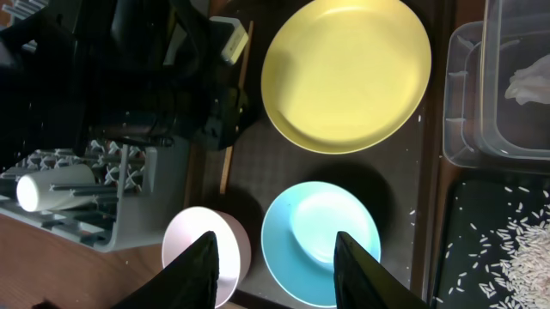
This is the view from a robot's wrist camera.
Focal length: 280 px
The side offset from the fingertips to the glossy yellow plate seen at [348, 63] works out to 8.5 centimetres to the right.
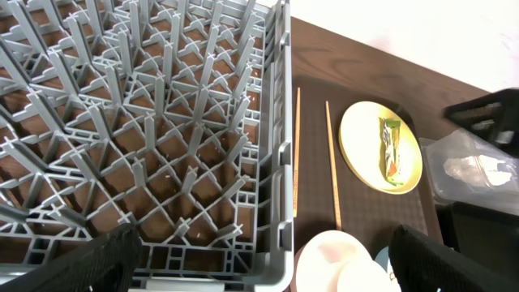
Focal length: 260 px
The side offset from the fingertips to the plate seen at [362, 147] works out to 18.8 centimetres to the right.
